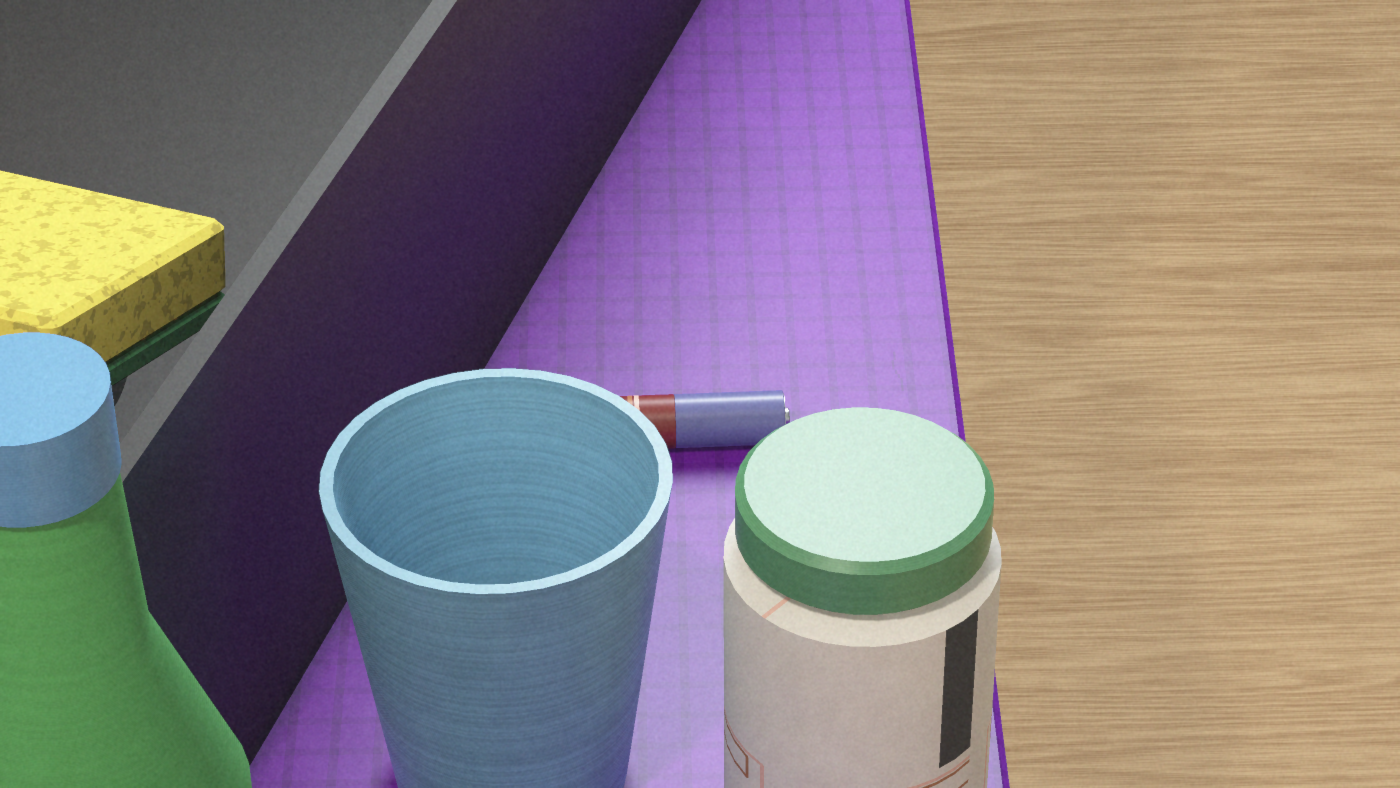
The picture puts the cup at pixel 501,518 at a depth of 0.815 m.
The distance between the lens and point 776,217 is 0.999 m.
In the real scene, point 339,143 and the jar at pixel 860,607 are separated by 0.181 m, point to point.
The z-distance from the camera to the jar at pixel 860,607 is 0.729 m.
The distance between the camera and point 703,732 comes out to 0.832 m.
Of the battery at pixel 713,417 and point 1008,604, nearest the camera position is the battery at pixel 713,417.
